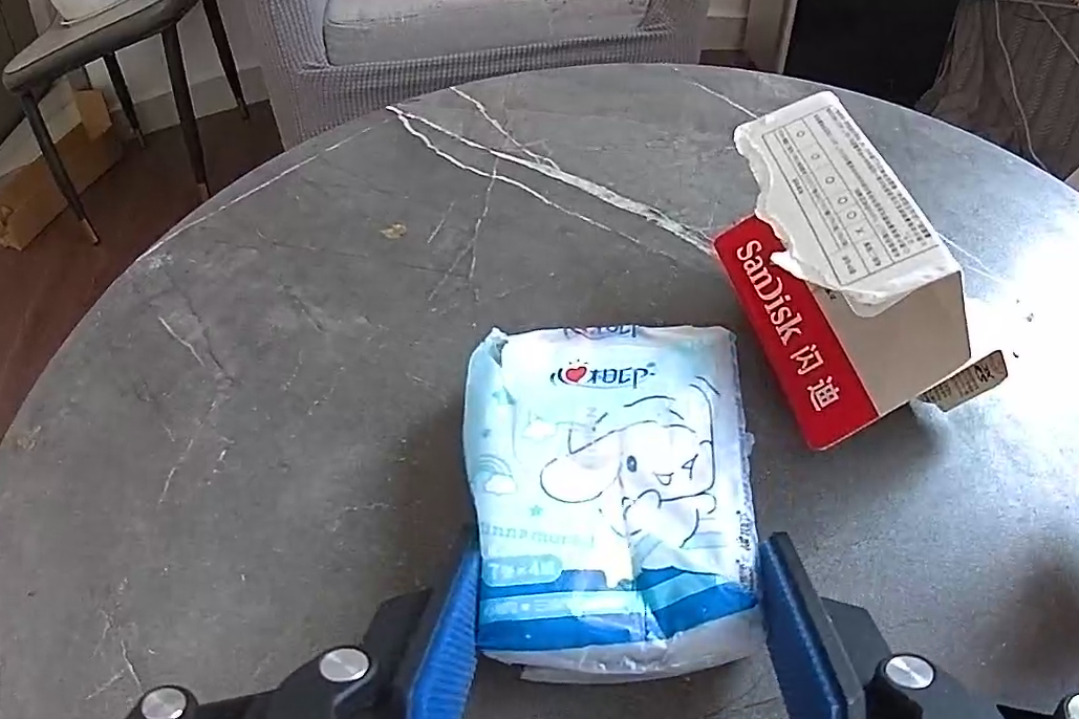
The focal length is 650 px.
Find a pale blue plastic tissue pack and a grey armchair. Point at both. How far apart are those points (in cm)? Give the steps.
Pale blue plastic tissue pack: at (614, 500), depth ≈ 11.6 cm
Grey armchair: at (490, 14), depth ≈ 78.6 cm
Offset across the image ≈ 56.7 cm
Depth offset = 78.6 - 11.6 = 67.0 cm
Straight-line distance = √(offset across the image² + depth offset²) = √(56.7² + 67.0²) = 87.8 cm
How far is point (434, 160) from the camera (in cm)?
21.9
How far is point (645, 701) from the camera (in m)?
0.112
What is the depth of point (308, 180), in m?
0.210
